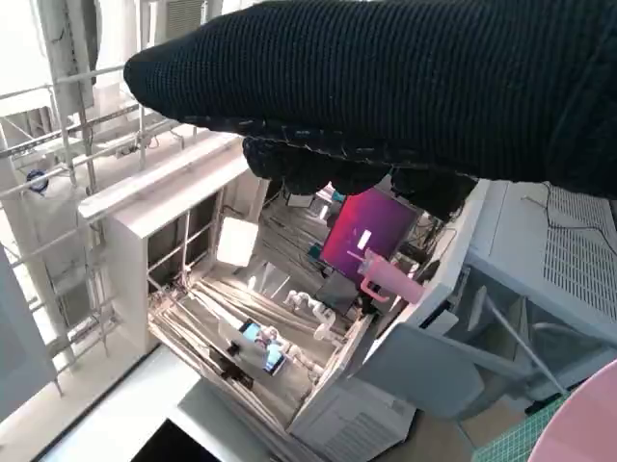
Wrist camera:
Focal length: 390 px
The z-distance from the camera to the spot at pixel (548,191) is 1.44 meters.
